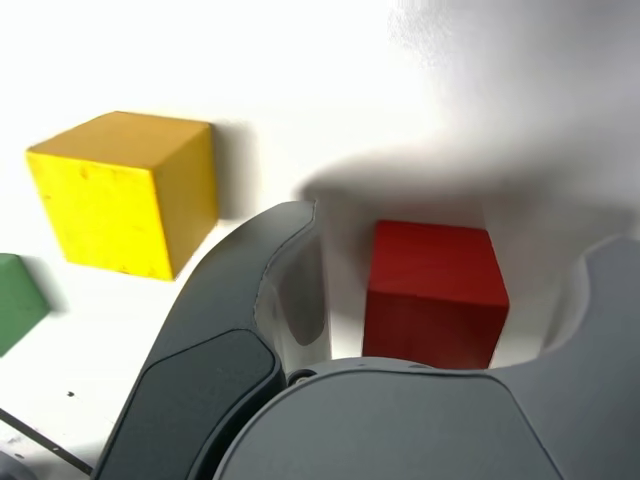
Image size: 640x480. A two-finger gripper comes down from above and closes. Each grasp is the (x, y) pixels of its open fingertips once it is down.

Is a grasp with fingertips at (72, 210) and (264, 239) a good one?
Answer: Yes

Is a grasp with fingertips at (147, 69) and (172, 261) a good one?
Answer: Yes

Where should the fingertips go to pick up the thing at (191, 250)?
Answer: [[32, 115], [271, 176]]

